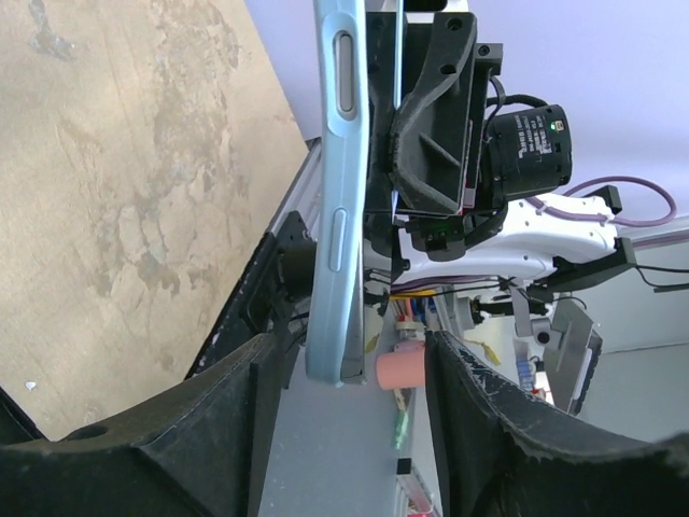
Of pixel (334, 240) and pixel (97, 393), the shallower in depth is pixel (334, 240).
Given pixel (247, 428) and pixel (207, 363), the farther one from the lens is pixel (207, 363).
The camera sees pixel (320, 433) at a depth of 58.2 cm.
When pixel (684, 410) and pixel (409, 372) are compared by distance to the camera, the closer is pixel (409, 372).
